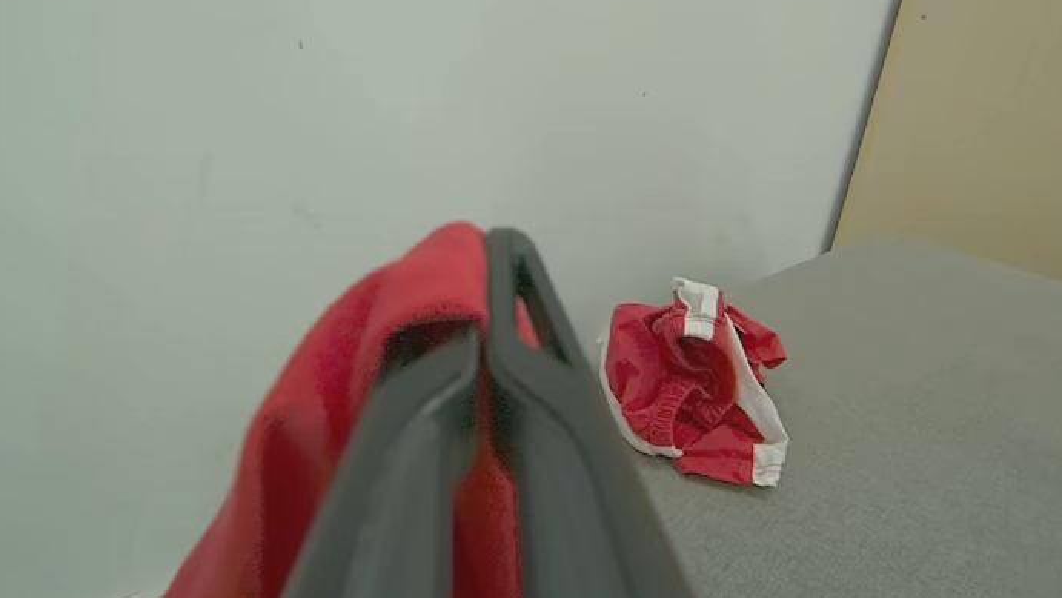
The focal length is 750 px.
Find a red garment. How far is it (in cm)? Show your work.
Location: (689, 349)
Opposite edges: (679, 467), (719, 292)
Span in pixels = sqrt((719 - 679)**2 + (467 - 292)**2) = 180 px
Actual span ~ 13.4 cm
Depth = focal length * actual span / span in pixels = 750 * 13.4 / 180 = 55.8 cm
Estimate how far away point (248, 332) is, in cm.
71.6
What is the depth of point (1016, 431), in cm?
61.0
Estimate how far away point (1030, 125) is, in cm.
130.9
